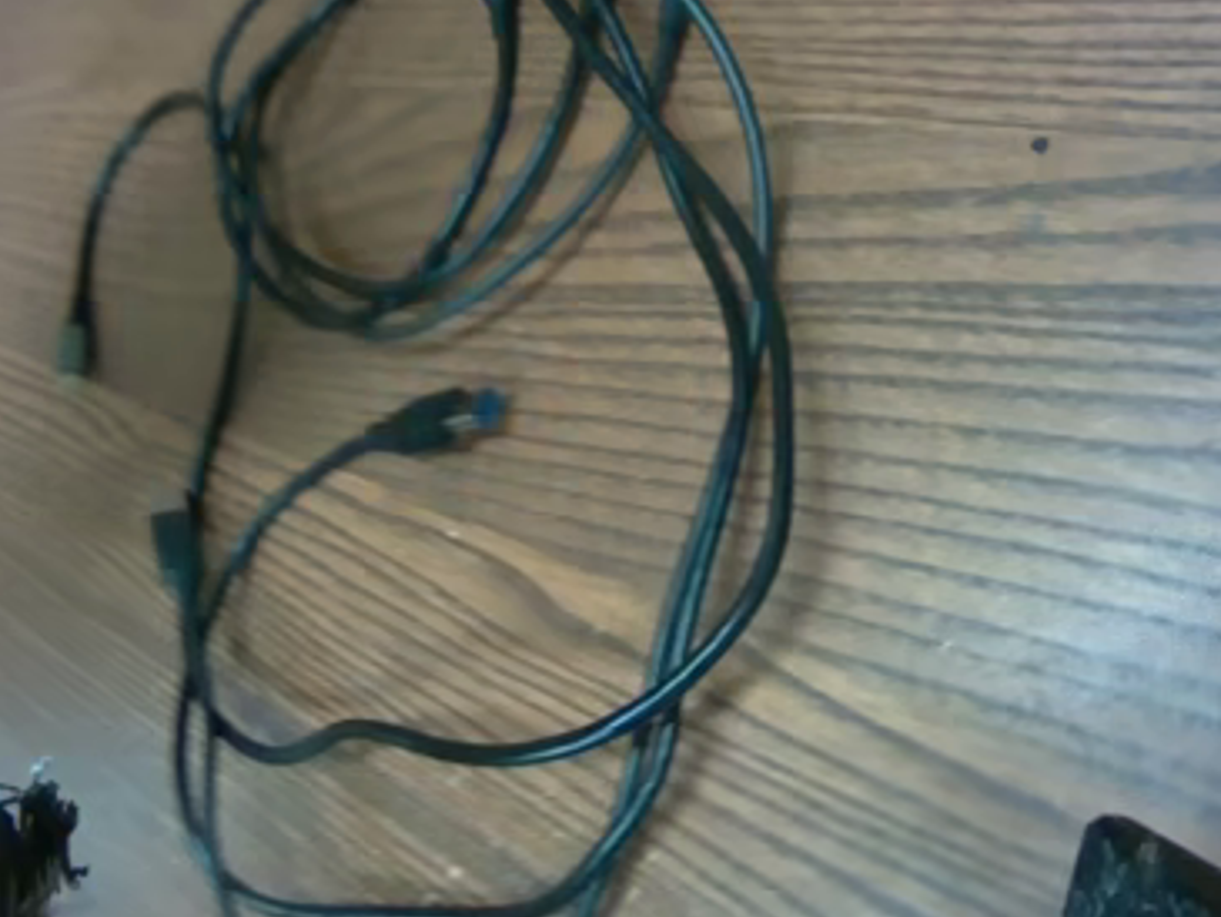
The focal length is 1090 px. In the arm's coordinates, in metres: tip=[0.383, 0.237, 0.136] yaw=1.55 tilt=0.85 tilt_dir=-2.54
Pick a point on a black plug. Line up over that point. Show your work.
Black plug: at (456, 413)
Spot straight below the gripper: (973, 788)
Error right in the picture ~ -0.130 m
Error up in the picture ~ 0.093 m
Picture right, in the arm's axes = (cos(yaw), sin(yaw)) = (cos(1.55), sin(1.55)) = (0.021, 1.000)
Picture up, in the arm's axes = (-sin(yaw), cos(yaw)) = (-1.000, 0.021)
Move = error right * picture right + error up * picture up = -0.130 * (0.021, 1.000) + 0.093 * (-1.000, 0.021) = (-0.096, -0.128) m
Target = tip + move = (0.383, 0.237) + (-0.096, -0.128) = (0.287, 0.109) m
Length of the move = sqrt((-0.096)**2 + (-0.128)**2) = 0.160 m
Lined up to begin with (within 0.02 m)? 0.160 >= 0.02, so no
